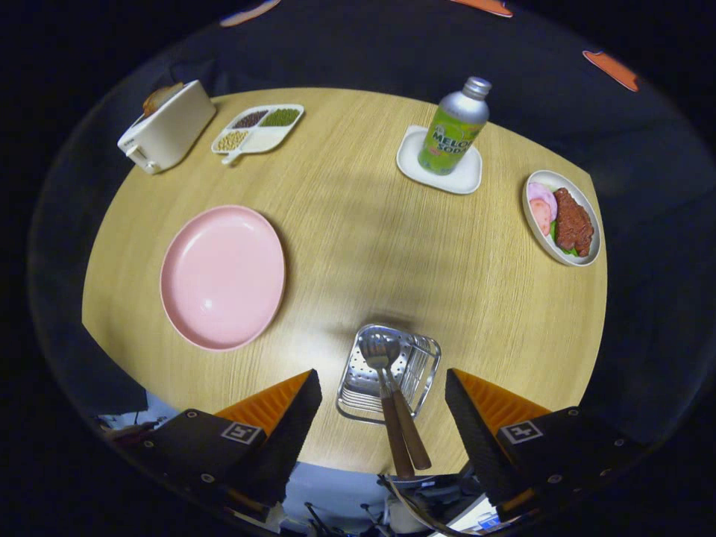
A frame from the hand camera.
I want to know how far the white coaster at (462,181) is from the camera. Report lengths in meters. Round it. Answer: The depth is 0.32 meters.
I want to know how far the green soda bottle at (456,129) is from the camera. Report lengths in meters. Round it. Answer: The depth is 0.22 meters.
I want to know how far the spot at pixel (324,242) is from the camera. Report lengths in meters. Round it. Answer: The depth is 0.31 meters.
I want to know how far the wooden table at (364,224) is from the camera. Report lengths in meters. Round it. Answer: The depth is 0.32 meters.
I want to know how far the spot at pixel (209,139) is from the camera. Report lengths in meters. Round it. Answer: The depth is 0.36 meters.
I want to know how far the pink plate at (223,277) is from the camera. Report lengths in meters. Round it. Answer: The depth is 0.30 meters.
